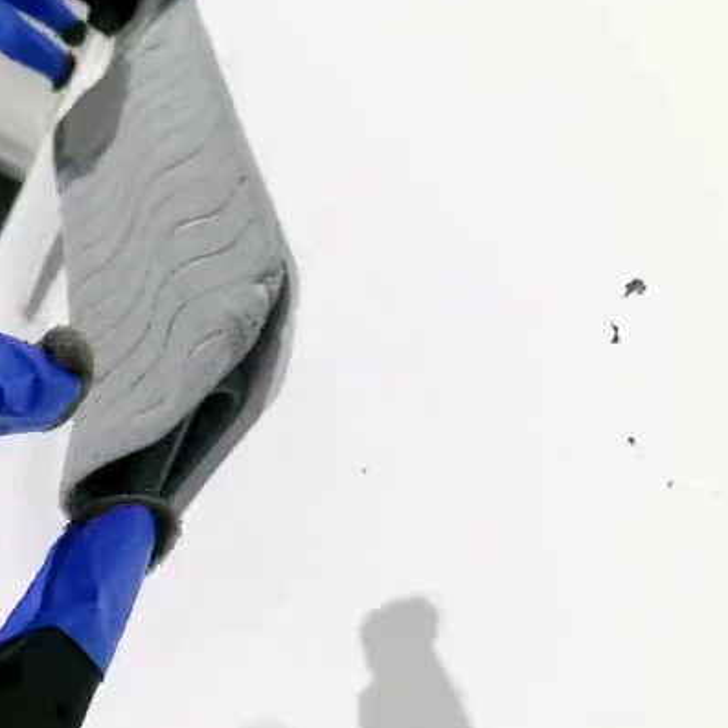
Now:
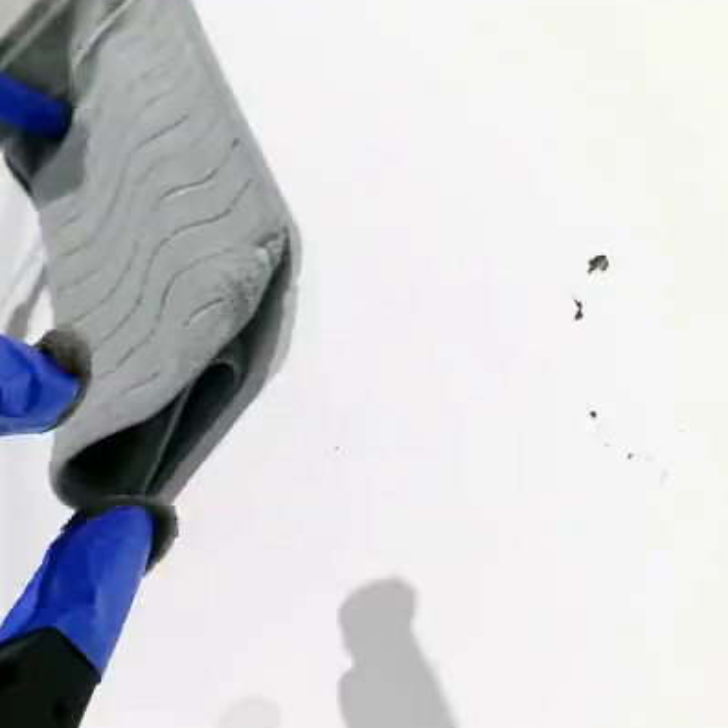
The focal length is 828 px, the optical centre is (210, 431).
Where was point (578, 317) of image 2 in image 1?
[614, 340]
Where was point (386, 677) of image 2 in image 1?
[408, 696]
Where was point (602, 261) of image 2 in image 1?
[639, 285]
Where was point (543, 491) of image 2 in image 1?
[571, 512]
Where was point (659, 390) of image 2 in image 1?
[691, 412]
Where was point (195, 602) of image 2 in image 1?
[216, 617]
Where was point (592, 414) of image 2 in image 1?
[630, 440]
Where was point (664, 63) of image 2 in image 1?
[702, 91]
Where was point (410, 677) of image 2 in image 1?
[432, 696]
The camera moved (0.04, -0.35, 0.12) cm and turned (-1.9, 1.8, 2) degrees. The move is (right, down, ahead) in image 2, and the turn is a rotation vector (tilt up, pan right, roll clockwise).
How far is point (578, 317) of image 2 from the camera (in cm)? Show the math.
Match in image 1: (614, 340)
Lens distortion: small
Corrected for the turn = (614, 340) rotated by (1.9, -1.8, -2) degrees = (580, 300)
Disparity in y = 300 − 317 = -17 px
Pixels from centre = 300 − 431 = -131 px
Depth = (focal length × move down − pixels from centre × move ahead) / disparity = (828 × (-0.35) − (-131) × 0.12) / (-17) = (-289.8 − (-15.72)) / (-17) = -274.08 / (-17) = 16.1 cm
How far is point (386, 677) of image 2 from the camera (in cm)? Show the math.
Match in image 1: (408, 696)
Lens distortion: small
Corrected for the turn = (408, 696) rotated by (1.9, -1.8, -2) degrees = (387, 658)
Disparity in y = 658 − 677 = -19 px
Pixels from centre = 658 − 431 = 227 px
Depth = (focal length × move down − pixels from centre × move ahead) / disparity = (828 × (-0.35) − 227 × 0.12) / (-19) = (-289.8 − 27.24) / (-19) = -317.04 / (-19) = 16.7 cm
